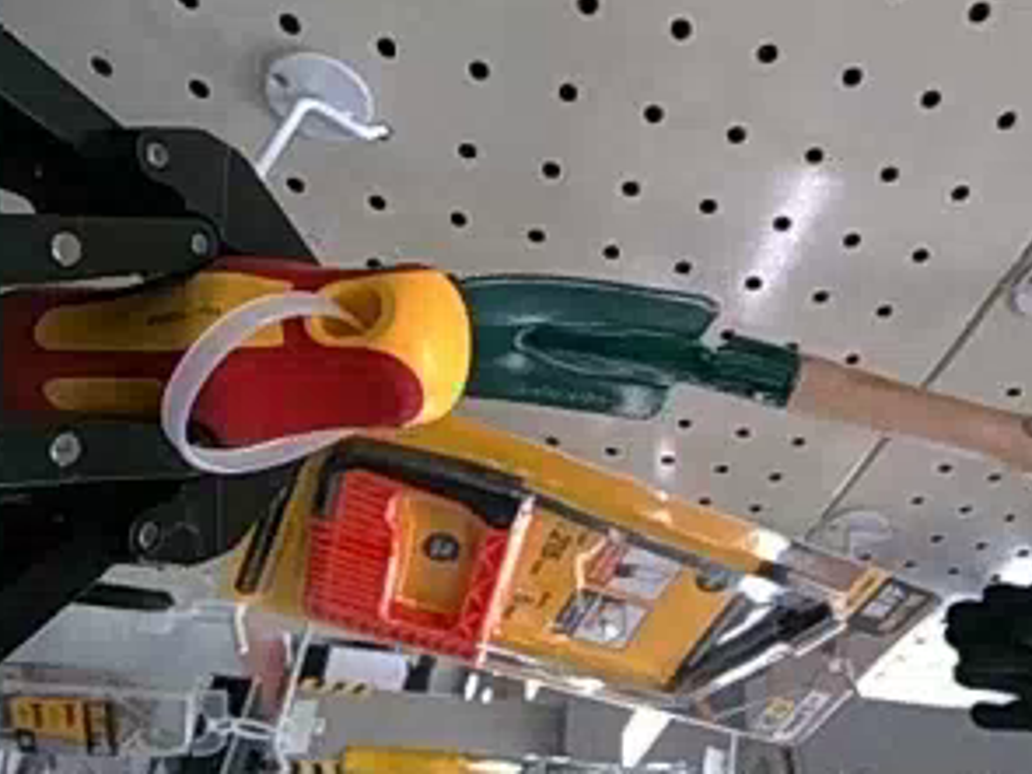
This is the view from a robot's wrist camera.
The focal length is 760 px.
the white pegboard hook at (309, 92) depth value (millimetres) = 240
